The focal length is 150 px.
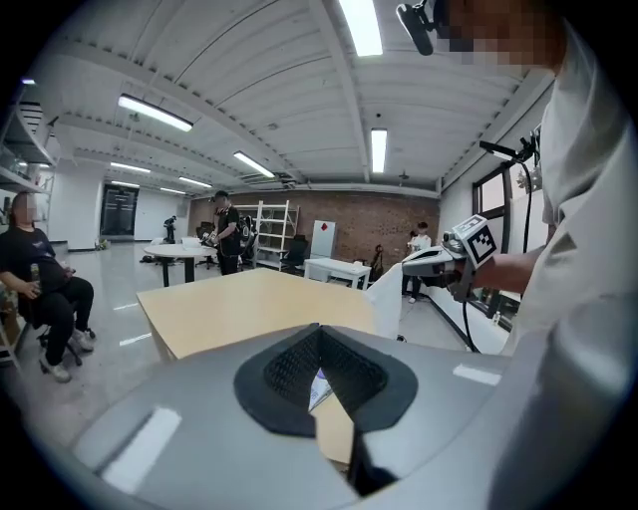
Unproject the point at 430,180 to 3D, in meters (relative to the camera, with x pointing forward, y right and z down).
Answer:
(3.047, 2.800, -1.823)

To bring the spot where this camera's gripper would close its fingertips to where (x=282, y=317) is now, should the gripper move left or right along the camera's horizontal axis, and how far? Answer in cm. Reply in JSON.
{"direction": "left", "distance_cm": 16.3}

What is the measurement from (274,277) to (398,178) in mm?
3946

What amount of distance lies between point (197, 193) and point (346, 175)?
5964 millimetres

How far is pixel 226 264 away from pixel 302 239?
2452 millimetres

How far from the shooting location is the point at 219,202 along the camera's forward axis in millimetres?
1954

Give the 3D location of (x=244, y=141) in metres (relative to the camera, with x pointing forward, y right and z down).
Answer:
(2.271, -1.381, -2.093)

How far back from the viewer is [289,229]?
477.1 centimetres

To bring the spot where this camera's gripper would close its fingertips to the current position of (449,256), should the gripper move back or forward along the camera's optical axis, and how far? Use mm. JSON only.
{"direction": "forward", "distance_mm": 120}

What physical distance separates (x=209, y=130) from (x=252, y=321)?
11.822ft

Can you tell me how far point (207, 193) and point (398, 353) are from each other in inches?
285.30

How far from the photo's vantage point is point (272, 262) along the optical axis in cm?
462.5

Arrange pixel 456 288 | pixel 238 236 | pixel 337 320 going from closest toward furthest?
pixel 456 288
pixel 337 320
pixel 238 236

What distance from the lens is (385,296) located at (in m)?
0.272

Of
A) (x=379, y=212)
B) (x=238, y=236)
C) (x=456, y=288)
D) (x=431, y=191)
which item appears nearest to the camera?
(x=456, y=288)

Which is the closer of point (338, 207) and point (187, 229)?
point (338, 207)

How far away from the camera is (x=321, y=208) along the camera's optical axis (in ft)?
14.550

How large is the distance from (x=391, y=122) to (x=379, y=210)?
2396mm

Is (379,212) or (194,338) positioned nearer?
(194,338)

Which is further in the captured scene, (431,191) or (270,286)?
(431,191)

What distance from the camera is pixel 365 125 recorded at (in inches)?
72.52

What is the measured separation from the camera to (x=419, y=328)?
6.582 feet

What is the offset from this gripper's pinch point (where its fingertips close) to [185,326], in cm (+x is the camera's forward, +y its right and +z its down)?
(28.5, -47.3, 20.4)

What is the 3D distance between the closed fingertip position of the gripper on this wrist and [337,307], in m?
0.713

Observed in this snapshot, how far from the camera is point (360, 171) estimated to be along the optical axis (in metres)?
3.515

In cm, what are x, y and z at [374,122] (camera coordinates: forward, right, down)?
(174.1, 83.3, -196.4)

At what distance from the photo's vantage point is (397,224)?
3695 mm
